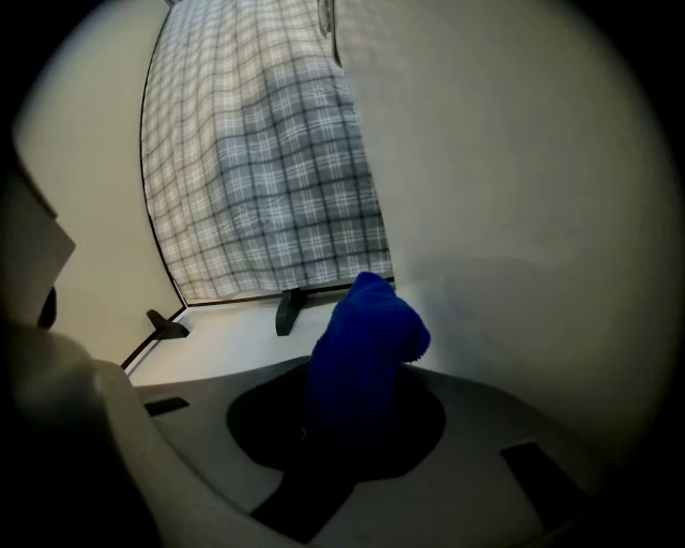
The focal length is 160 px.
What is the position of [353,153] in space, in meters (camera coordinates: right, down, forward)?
(0.022, -0.228, 0.264)

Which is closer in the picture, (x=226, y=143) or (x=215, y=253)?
(x=226, y=143)

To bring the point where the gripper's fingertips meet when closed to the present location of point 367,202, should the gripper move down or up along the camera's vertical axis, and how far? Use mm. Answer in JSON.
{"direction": "up", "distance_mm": 193}

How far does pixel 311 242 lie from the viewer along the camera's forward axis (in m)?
0.337

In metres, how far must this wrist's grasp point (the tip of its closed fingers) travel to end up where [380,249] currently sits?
0.266

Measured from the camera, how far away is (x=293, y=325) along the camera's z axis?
32.5 centimetres

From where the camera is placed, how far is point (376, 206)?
0.299m

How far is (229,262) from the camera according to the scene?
1.180 feet

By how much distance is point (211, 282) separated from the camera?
37.6 cm

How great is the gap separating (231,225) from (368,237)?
30.6 cm

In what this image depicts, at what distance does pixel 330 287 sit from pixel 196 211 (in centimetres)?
39.8

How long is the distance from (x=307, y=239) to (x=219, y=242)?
228mm

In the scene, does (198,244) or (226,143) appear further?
(198,244)

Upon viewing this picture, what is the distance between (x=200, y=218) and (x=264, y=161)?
221 millimetres

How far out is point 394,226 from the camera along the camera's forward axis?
0.142 metres

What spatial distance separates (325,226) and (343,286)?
0.143m

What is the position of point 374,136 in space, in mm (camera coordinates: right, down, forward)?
(27, -117, 112)

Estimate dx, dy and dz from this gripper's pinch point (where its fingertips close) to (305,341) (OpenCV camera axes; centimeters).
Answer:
(-6.1, 7.2, 17.5)

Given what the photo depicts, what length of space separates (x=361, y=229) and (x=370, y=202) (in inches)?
2.23

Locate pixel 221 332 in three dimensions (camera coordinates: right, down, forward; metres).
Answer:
(-0.305, 0.146, 0.339)

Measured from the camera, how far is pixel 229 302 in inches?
16.88

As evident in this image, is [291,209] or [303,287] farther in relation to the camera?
[303,287]

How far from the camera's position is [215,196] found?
295mm

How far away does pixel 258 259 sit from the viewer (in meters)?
0.339

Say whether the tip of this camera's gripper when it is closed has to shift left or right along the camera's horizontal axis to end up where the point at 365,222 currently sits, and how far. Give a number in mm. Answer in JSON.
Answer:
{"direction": "right", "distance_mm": 54}
